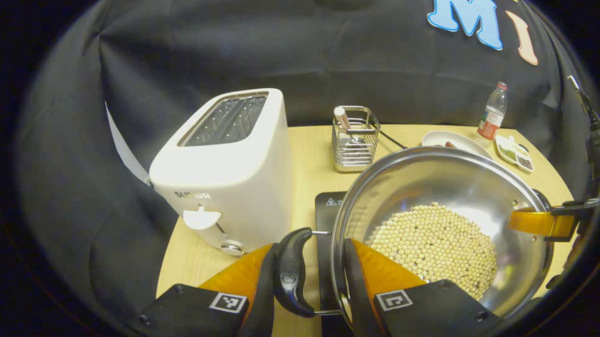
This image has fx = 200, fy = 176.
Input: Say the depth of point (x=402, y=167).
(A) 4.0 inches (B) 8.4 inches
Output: B
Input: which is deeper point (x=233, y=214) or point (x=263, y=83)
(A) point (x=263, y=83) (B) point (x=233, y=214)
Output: A
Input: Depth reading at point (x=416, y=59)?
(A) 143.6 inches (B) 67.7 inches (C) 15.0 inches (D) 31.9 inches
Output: C
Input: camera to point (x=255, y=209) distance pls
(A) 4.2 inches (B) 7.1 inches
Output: B
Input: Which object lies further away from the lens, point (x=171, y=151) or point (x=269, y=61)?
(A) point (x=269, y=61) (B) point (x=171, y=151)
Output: A
